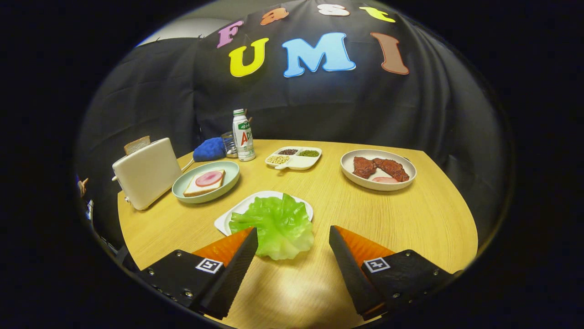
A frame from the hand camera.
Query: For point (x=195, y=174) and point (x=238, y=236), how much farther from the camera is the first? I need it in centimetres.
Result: 25.5 cm
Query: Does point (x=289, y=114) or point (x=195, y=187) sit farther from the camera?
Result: point (x=289, y=114)
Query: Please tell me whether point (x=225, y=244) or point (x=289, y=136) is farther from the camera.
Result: point (x=289, y=136)
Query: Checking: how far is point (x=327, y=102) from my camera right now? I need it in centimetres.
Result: 62.8 cm
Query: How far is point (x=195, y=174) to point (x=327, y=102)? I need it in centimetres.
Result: 64.0 cm
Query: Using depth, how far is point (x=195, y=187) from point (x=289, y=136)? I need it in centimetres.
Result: 57.7 cm
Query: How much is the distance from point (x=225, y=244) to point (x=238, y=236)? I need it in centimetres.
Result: 1.8 cm
